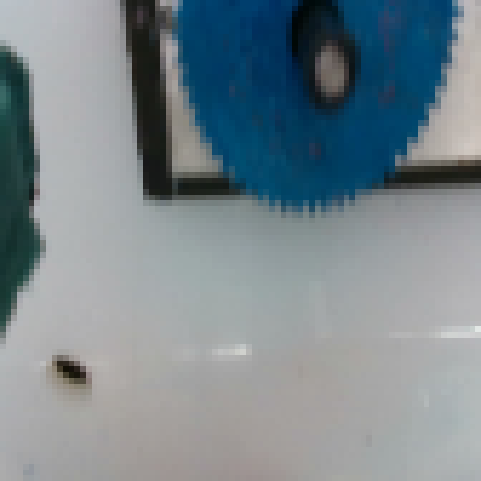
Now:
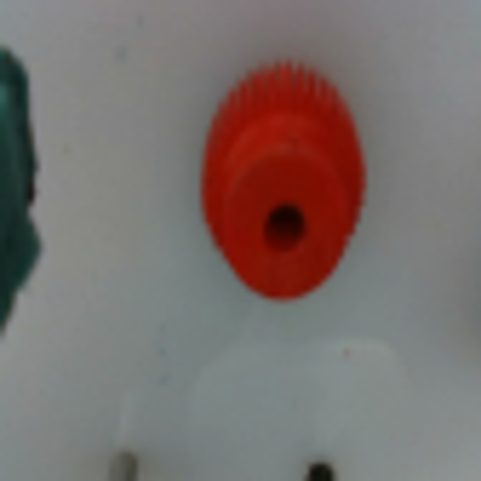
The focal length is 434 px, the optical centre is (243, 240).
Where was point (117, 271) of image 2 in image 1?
[213, 203]
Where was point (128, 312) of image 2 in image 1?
[221, 240]
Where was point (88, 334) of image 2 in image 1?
[181, 266]
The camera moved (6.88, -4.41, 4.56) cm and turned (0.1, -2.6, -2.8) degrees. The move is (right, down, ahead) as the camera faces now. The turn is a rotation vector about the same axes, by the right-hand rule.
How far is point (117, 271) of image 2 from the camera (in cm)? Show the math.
In image 1: (213, 203)
Lens distortion: small
Corrected for the turn = (213, 203) rotated by (-0.1, 2.6, 2.8) degrees = (235, 203)
Disparity in x = 235 - 117 = 118 px
Pixels from centre = 235 - 243 = -8 px
Depth = (focal length * move right - pixels from centre * move ahead) / disparity = (434 * 6.88 - (-8) * 4.56) / 118 = (2985.92 - (-36.48)) / 118 = 3022.4 / 118 = 25.6 cm
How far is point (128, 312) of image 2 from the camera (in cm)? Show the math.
In image 1: (221, 240)
Lens distortion: small
Corrected for the turn = (221, 240) rotated by (-0.1, 2.6, 2.8) degrees = (241, 240)
Disparity in x = 241 - 128 = 113 px
Pixels from centre = 241 - 243 = -2 px
Depth = (focal length * move right - pixels from centre * move ahead) / disparity = (434 * 6.88 - (-2) * 4.56) / 113 = (2985.92 - (-9.12)) / 113 = 2995.04 / 113 = 26.5 cm
